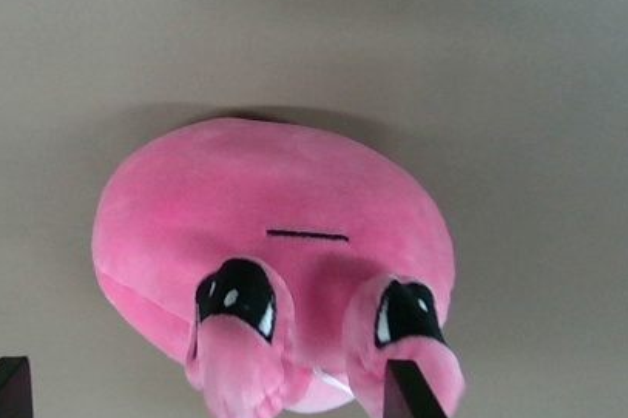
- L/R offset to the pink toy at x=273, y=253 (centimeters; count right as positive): +2
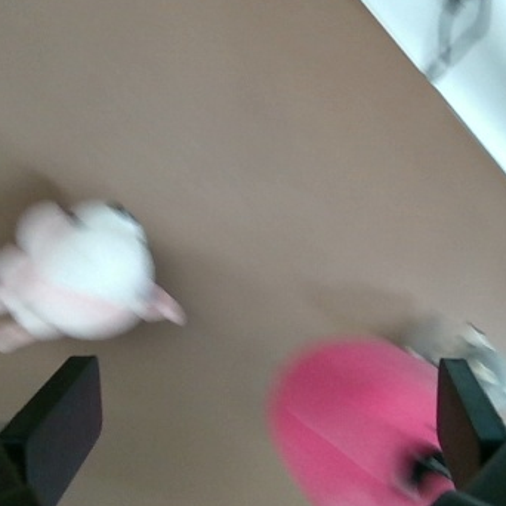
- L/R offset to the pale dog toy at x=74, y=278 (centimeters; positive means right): -17
